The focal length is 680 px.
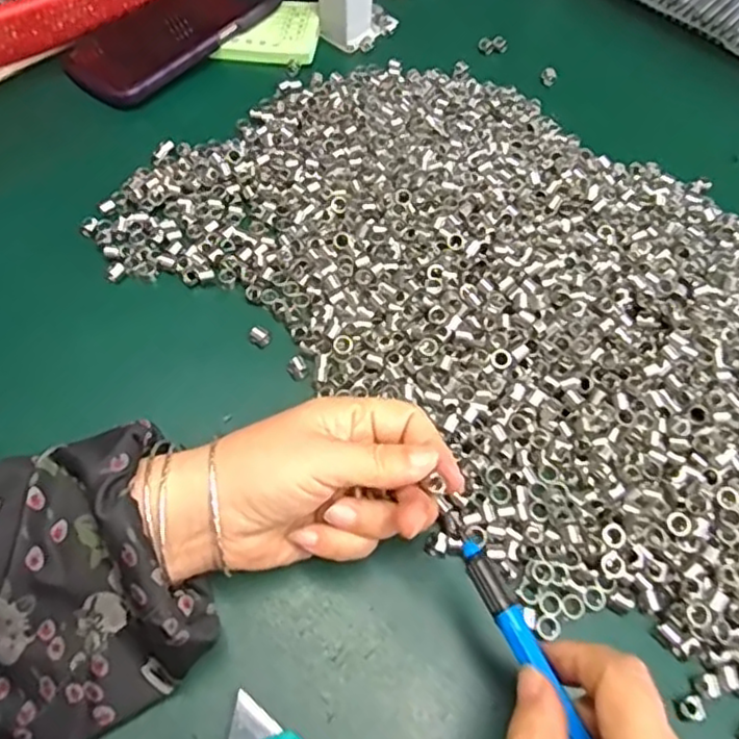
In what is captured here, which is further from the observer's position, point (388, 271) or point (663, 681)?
point (388, 271)

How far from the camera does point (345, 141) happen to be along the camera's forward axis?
0.446 metres

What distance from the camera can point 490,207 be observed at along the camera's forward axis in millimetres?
406

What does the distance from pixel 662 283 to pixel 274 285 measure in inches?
8.81

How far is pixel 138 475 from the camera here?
0.930 feet

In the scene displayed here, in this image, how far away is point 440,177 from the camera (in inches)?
16.35

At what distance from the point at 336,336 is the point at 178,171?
167 mm

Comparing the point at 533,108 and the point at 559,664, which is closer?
the point at 559,664

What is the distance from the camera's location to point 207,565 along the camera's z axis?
29.9cm

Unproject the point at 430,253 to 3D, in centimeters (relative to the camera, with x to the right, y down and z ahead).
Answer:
(3.6, -6.9, 39.3)

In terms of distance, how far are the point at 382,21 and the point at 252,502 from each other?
0.430 metres

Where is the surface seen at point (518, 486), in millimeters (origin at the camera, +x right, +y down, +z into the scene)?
(74, 57, 342)

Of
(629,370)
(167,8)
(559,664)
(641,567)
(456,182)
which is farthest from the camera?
(167,8)

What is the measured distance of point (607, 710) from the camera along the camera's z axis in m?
0.223

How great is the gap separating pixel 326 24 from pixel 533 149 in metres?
0.203

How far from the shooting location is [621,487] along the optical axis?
33.6 cm

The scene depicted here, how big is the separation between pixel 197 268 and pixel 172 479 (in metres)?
0.162

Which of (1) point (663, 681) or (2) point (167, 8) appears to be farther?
(2) point (167, 8)

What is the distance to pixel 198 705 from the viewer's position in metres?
0.299

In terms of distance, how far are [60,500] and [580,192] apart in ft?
1.123

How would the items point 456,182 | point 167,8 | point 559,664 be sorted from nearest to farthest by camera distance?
point 559,664 < point 456,182 < point 167,8

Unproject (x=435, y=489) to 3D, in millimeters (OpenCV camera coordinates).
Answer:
(28, 50, 293)

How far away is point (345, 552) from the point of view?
300 mm
